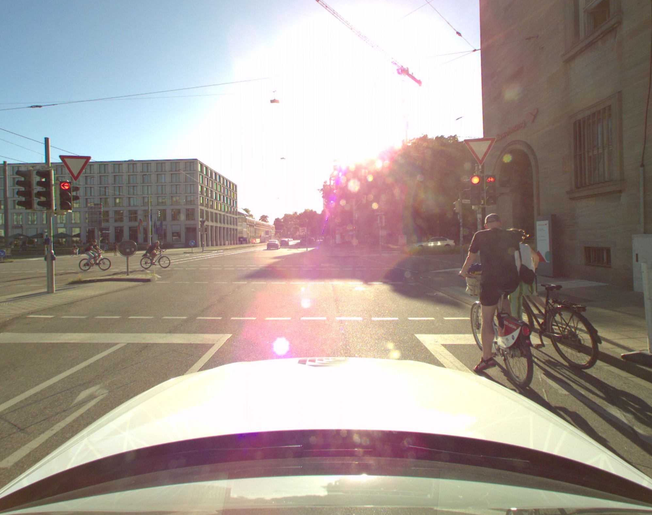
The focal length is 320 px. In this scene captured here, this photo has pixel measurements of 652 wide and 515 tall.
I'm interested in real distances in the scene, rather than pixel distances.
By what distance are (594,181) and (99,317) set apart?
12.7 metres

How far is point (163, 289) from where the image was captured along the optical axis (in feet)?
32.6

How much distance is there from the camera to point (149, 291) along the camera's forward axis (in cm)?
955

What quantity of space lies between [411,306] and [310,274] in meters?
7.12

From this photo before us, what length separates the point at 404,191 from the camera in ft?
138

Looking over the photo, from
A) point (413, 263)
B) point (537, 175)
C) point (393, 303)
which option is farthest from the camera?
point (413, 263)

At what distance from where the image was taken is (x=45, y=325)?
5800 millimetres

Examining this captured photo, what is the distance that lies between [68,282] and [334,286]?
10124 mm

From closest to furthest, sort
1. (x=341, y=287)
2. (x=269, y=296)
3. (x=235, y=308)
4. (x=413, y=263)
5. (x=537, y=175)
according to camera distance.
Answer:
(x=235, y=308) < (x=269, y=296) < (x=341, y=287) < (x=537, y=175) < (x=413, y=263)

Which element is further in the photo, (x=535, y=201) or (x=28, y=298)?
(x=535, y=201)

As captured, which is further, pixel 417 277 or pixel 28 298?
pixel 417 277

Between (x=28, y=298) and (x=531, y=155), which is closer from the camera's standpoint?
(x=28, y=298)

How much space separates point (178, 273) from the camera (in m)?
14.4

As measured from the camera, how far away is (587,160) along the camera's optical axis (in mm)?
8871

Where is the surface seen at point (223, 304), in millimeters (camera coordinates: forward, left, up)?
(7788, 2524, -1118)

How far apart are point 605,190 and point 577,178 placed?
1116mm

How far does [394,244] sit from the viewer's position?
47.7 meters

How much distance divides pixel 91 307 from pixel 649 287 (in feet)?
32.8

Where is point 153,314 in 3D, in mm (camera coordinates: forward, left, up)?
(6573, 3598, -1161)

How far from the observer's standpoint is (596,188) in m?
8.55

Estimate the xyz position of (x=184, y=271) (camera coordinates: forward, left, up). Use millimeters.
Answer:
(15450, 6997, -647)

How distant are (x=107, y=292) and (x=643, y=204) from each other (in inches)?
550

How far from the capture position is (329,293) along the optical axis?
30.4 feet
